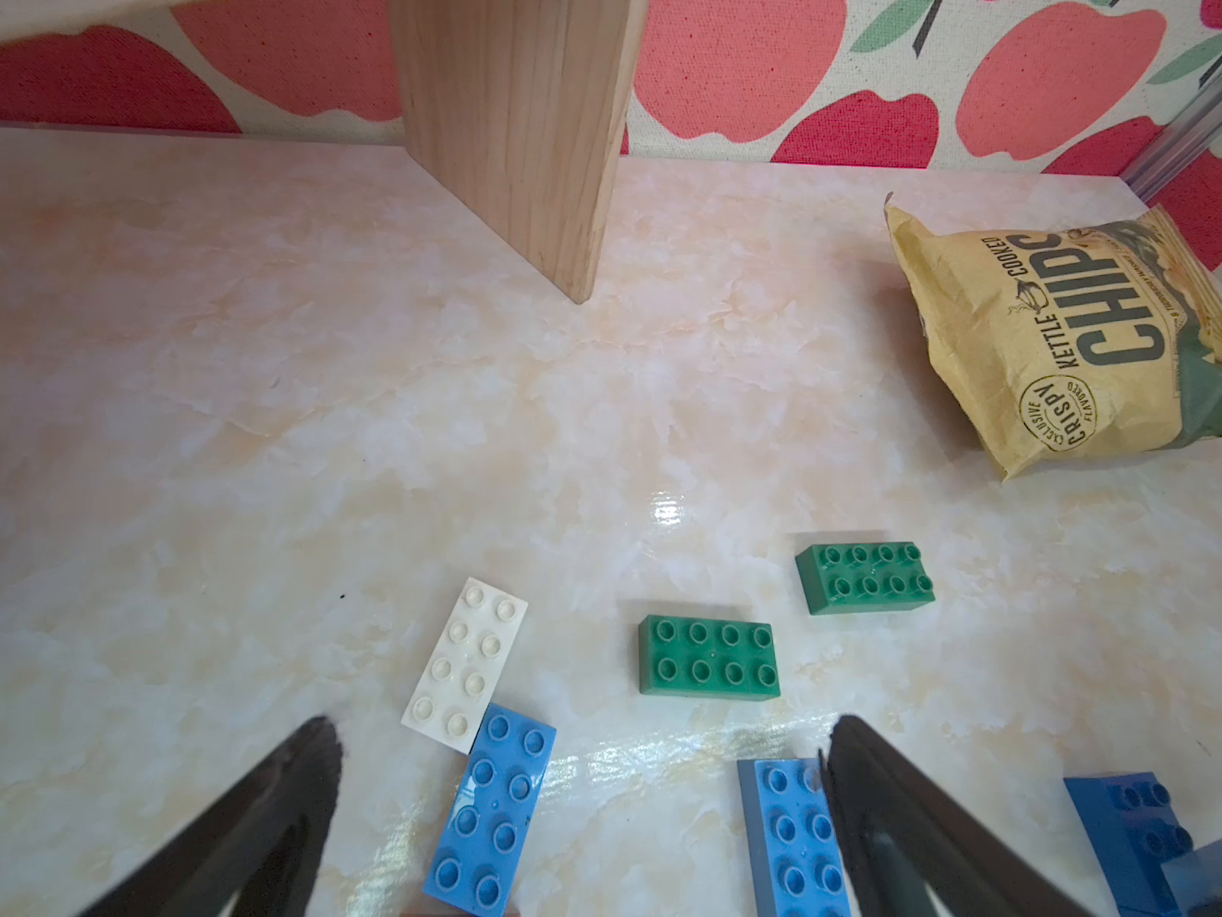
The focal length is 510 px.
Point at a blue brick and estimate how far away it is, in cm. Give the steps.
Position in the image: (471, 876)
Endpoints: (456, 799), (529, 824)
Size in the image = √((529 - 456)² + (824 - 799)²) = 77 px
Real size ≈ 3.0 cm
Distance = focal length · real size / size in the image = 510 · 3.0 / 77 = 19.9 cm
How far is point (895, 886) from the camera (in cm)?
8.0
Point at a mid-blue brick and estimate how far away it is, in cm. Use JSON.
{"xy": [1123, 804], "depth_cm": 23.3}
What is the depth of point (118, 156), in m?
0.38
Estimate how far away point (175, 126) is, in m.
0.42
